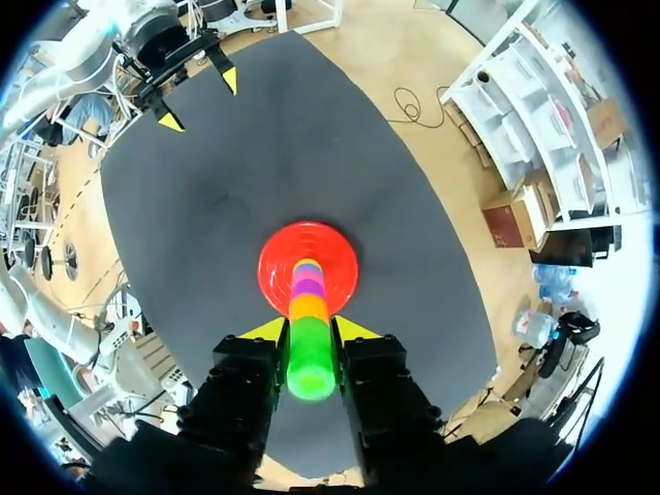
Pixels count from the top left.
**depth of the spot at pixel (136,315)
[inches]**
27.4 inches

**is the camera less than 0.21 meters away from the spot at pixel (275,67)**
no

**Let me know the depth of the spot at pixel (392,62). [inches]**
45.7 inches

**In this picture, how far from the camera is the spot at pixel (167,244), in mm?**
371 millimeters

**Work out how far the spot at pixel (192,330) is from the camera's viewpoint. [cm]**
37.2 centimeters

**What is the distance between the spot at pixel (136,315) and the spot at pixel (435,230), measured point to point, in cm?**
116.1 centimeters

